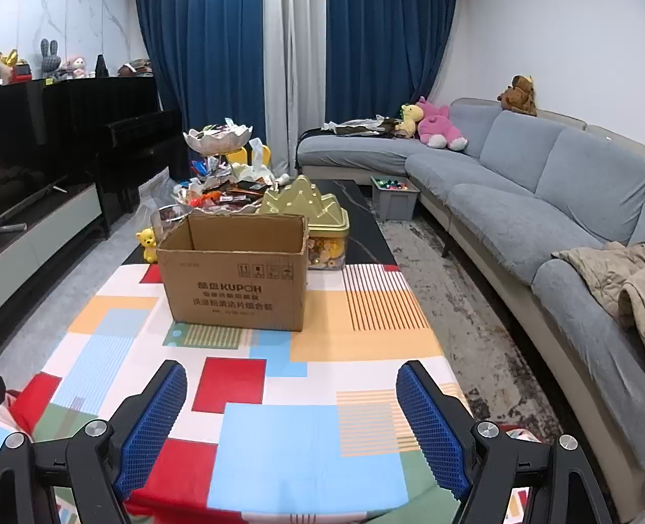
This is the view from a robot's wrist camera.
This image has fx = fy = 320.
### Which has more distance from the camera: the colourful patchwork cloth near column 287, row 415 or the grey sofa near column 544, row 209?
The grey sofa

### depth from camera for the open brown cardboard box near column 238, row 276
Roughly 18.0 inches

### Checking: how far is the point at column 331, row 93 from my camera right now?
Roughly 100.7 inches

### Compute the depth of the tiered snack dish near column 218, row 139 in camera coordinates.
Roughly 29.2 inches

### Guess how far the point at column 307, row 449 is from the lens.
Roughly 13.0 inches

